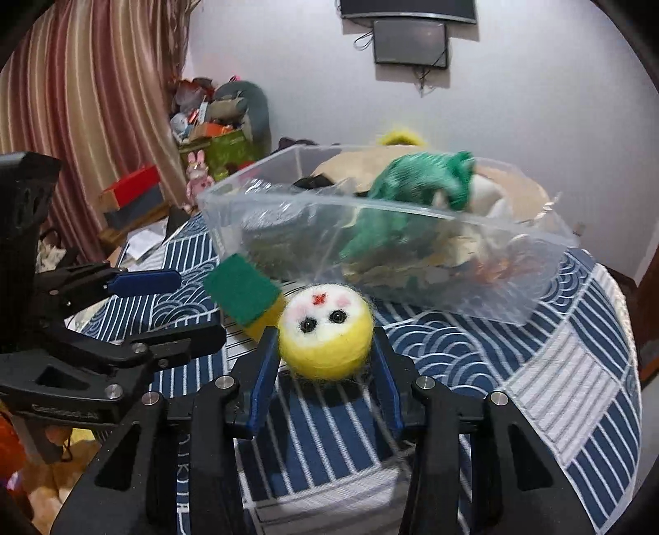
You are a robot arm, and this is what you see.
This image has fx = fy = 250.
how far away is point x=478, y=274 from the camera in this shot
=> That's 12.6cm.
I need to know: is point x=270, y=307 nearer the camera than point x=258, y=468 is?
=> no
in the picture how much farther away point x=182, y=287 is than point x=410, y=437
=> Around 15.4cm deeper.
